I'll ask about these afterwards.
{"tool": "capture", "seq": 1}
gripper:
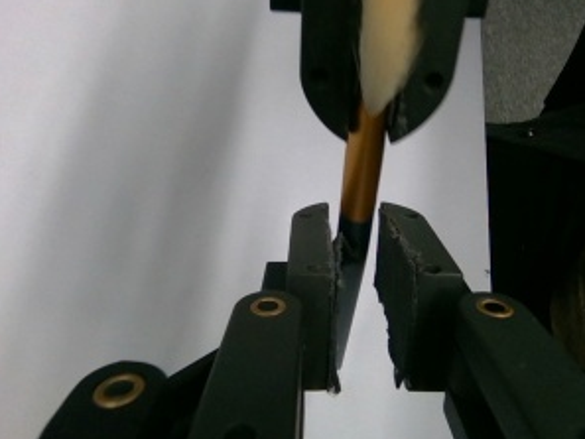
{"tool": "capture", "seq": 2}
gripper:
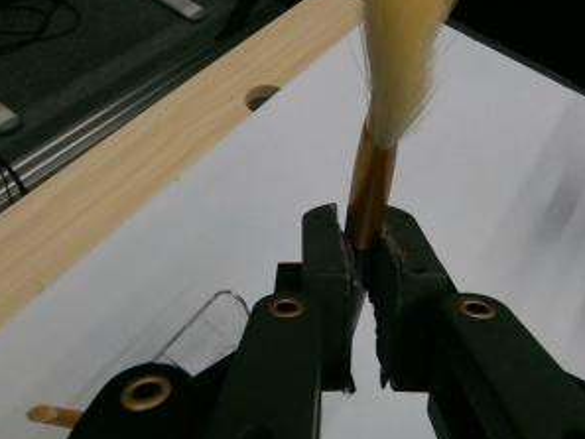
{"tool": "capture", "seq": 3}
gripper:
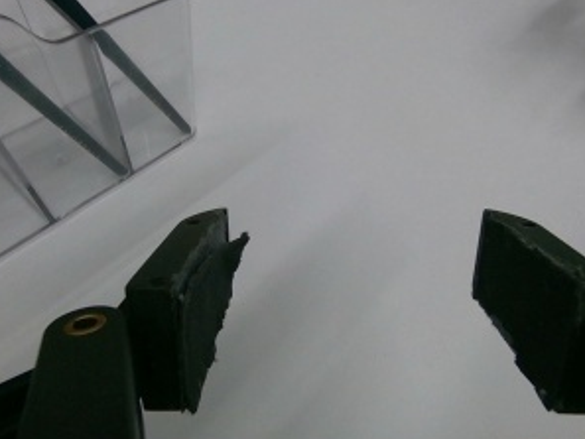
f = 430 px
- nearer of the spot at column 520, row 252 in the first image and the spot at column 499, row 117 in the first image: The spot at column 520, row 252 in the first image.
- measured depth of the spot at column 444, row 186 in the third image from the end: 23.1 centimeters.
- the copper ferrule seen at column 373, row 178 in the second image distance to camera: 8.7 centimeters.
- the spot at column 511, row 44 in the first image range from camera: 107.9 centimeters.
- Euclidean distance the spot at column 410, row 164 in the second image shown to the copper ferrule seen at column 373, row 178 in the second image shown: 34.7 centimeters.
